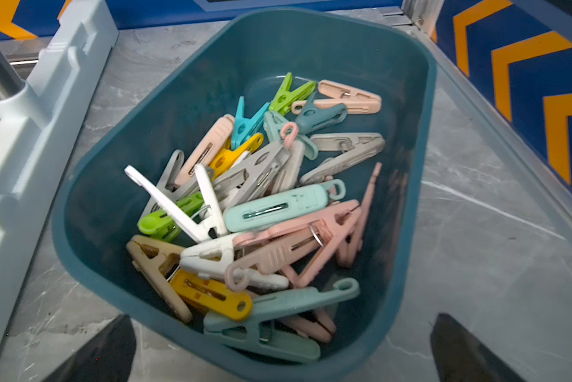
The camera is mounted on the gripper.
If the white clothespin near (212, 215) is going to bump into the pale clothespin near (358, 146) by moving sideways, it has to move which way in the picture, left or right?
right

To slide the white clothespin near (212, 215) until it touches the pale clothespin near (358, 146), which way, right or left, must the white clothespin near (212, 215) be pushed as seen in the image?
right

